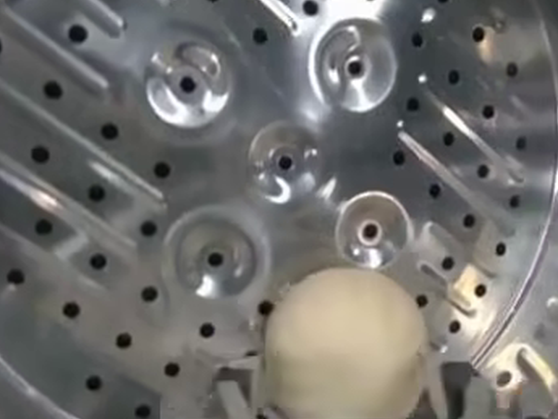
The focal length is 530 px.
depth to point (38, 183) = 21.4 cm.
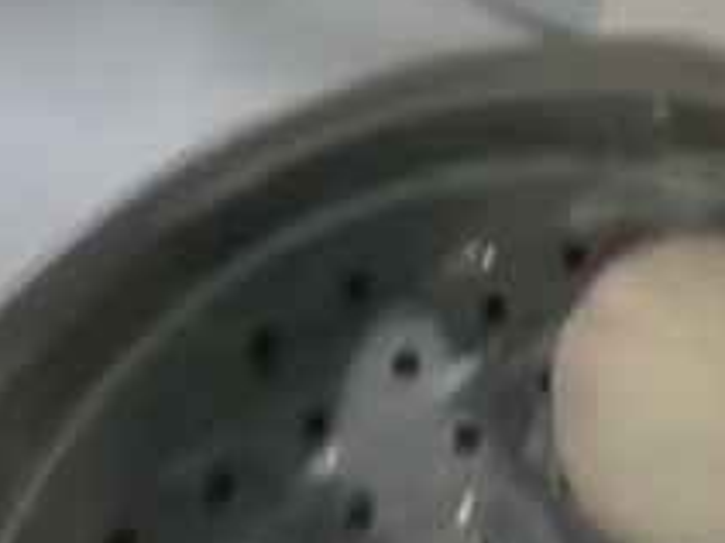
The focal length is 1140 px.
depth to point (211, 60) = 44.8 cm.
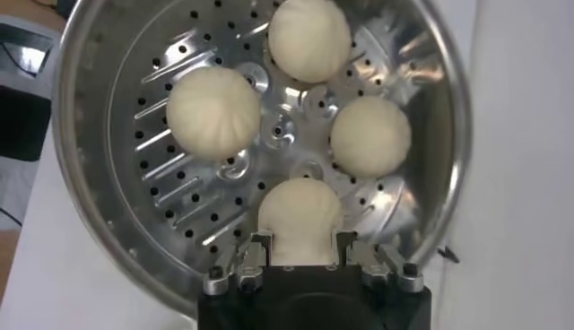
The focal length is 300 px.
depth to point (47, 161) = 35.5 cm.
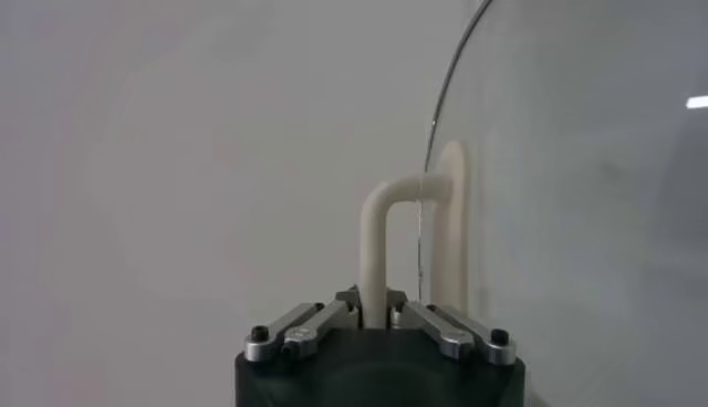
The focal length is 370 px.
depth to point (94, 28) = 53.4 cm.
